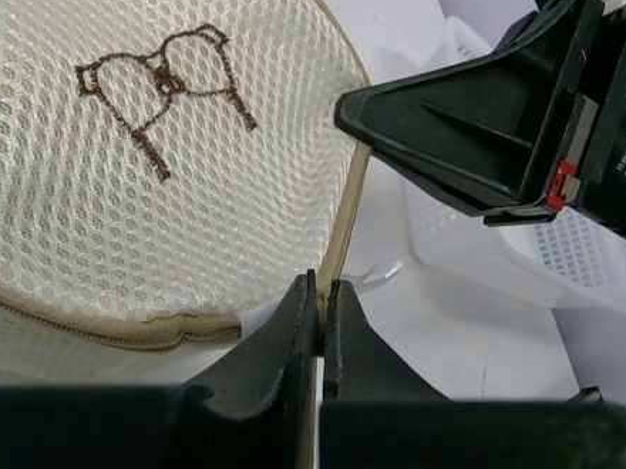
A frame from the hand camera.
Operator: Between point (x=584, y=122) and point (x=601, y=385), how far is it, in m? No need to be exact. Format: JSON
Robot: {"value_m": 0.64}
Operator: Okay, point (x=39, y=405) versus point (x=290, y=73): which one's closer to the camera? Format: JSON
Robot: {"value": "point (x=39, y=405)"}
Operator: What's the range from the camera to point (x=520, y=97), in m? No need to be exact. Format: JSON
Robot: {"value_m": 0.23}
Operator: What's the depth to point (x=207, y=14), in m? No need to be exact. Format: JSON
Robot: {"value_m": 0.16}
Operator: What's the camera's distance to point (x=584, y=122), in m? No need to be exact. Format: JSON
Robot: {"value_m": 0.21}
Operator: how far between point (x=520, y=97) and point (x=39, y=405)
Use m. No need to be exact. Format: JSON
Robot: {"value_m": 0.23}
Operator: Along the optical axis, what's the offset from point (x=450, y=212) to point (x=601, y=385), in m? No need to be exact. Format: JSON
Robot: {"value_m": 0.25}
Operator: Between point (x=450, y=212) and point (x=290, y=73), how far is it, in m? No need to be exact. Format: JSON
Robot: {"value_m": 0.33}
